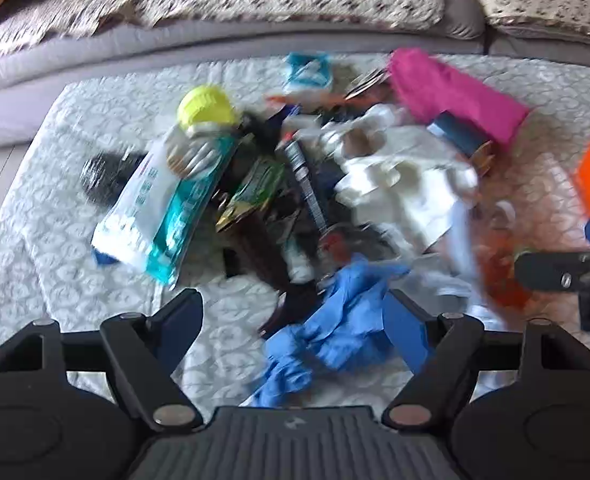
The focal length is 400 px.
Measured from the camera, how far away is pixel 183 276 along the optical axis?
30.6 centimetres

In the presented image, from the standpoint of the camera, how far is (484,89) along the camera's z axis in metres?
0.35

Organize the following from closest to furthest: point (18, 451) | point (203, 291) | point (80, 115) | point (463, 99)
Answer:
point (18, 451)
point (203, 291)
point (463, 99)
point (80, 115)

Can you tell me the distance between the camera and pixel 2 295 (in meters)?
0.29

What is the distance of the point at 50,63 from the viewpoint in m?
0.77

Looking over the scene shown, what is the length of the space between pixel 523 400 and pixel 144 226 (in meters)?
0.29

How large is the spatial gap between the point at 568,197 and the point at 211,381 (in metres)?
0.36

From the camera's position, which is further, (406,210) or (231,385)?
(406,210)

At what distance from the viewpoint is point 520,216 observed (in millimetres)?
325

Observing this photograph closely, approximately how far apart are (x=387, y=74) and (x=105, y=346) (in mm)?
403

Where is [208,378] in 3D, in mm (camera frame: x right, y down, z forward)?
(-58, 94, 257)

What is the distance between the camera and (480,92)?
1.155ft

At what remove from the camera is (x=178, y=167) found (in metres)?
0.31

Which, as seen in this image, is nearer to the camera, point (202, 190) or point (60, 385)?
point (60, 385)

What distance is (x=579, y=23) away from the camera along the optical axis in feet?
2.53

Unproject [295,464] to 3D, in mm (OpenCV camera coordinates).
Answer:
(0, 33, 53)

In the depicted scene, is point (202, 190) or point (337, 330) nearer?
point (337, 330)

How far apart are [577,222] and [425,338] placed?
319 millimetres

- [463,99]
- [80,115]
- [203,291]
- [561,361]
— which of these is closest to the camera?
[561,361]

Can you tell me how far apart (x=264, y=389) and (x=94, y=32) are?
2.825ft

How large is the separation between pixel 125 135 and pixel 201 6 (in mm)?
509

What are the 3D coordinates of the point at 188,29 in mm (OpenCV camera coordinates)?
(-232, -451, 769)

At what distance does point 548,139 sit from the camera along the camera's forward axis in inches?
15.27
